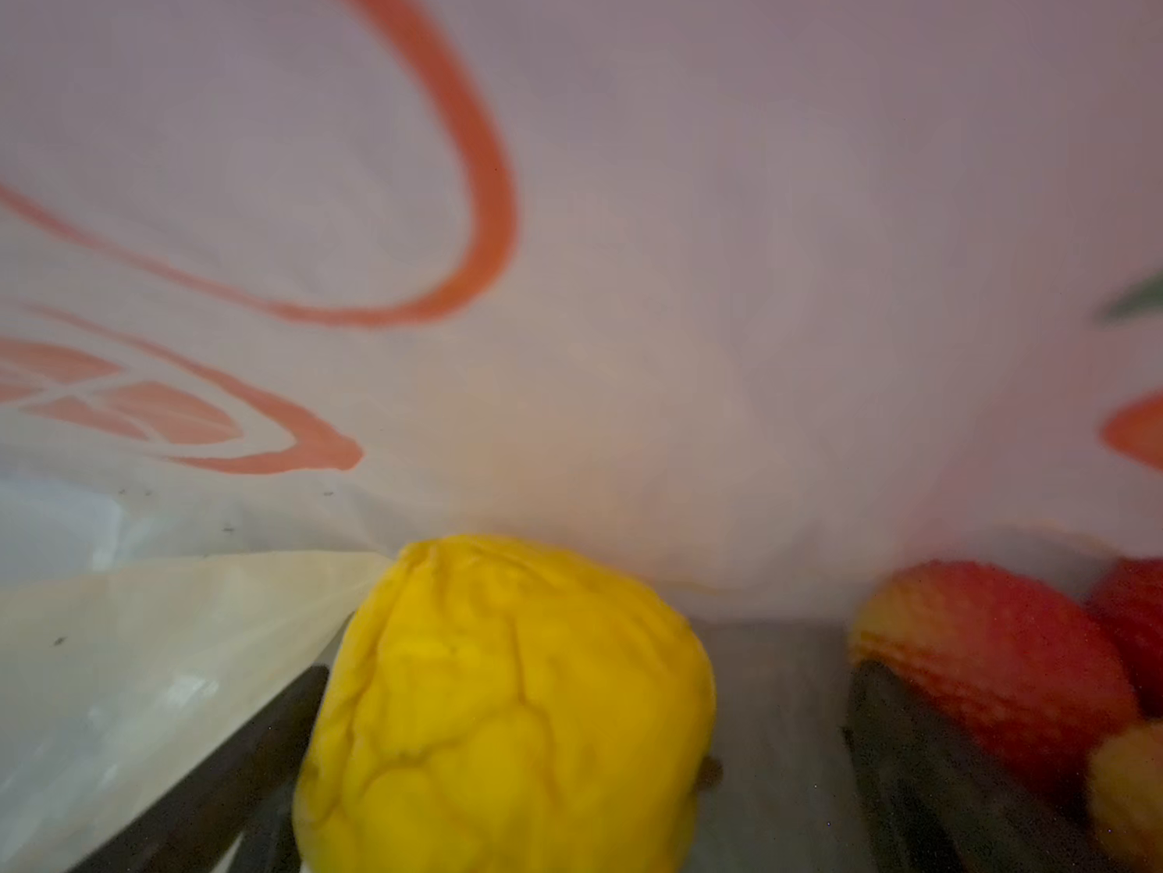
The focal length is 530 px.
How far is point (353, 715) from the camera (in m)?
0.075
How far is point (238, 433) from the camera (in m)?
0.104
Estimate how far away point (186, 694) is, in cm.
12.2
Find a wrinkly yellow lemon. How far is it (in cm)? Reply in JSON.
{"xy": [511, 738], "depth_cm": 6.9}
